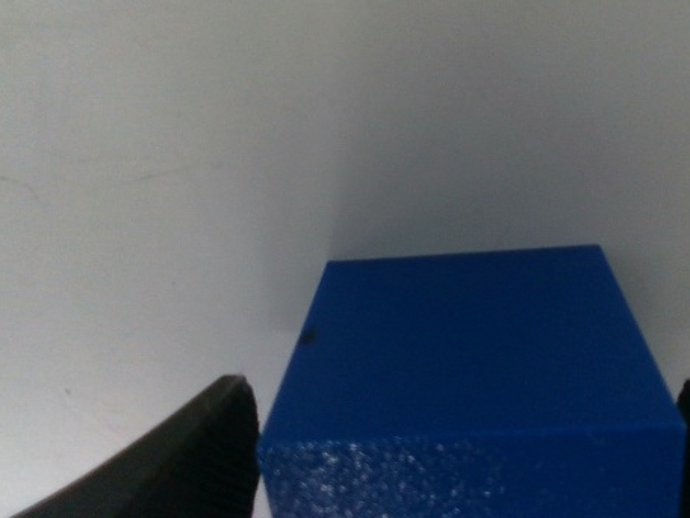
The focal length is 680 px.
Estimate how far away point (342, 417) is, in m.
0.09
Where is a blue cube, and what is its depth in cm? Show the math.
Position in the image: (474, 403)
Opposite edges: (283, 381), (663, 381)
Apparent span = 663 − 283 = 380 px
Real span ≈ 5.1 cm
Depth = focal length × real span ÷ apparent span = 680 × 5.1 ÷ 380 = 9.1 cm
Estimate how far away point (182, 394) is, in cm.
14.5
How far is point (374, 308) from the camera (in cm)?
11.2
